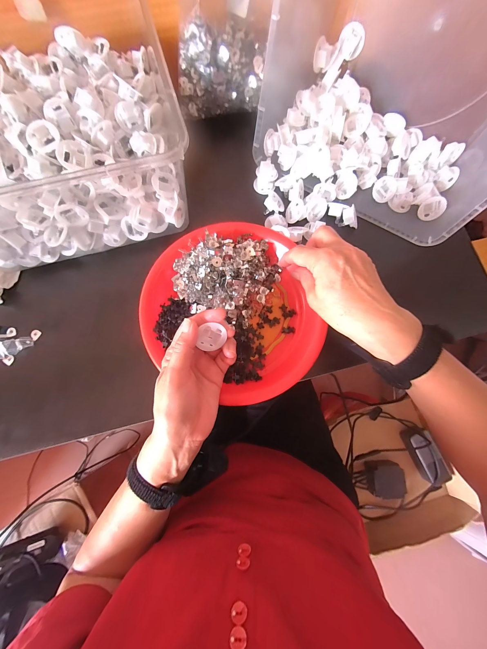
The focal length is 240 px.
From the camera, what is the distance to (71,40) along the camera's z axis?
0.298 meters

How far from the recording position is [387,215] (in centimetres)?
35.3

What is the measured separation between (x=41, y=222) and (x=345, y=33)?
1.479 feet

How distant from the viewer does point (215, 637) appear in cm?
17.6

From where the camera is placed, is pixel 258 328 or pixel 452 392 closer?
pixel 452 392

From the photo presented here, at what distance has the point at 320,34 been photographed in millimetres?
319

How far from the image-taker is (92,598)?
0.227 meters

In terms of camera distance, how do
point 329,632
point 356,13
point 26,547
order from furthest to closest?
point 26,547 → point 356,13 → point 329,632

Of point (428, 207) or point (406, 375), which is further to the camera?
point (428, 207)

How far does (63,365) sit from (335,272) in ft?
1.128

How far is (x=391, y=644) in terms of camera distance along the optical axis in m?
0.167

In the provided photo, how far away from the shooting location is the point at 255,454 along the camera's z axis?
1.278ft

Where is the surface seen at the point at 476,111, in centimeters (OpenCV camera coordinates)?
(30.7, -28.1, 31.6)

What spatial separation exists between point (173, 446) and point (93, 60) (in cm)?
47.6

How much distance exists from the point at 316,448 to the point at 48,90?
2.047 ft

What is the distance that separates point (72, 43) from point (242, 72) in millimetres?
215

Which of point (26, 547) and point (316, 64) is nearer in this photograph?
point (316, 64)

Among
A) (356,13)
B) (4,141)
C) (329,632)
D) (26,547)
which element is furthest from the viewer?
(26,547)

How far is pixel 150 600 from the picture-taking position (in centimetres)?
19.8

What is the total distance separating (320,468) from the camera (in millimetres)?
412

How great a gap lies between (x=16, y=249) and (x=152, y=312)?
0.182m

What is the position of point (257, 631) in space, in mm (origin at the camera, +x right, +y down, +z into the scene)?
(10, 231, 180)

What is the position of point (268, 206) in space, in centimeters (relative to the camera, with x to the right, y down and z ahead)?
(3.7, -17.2, 34.8)
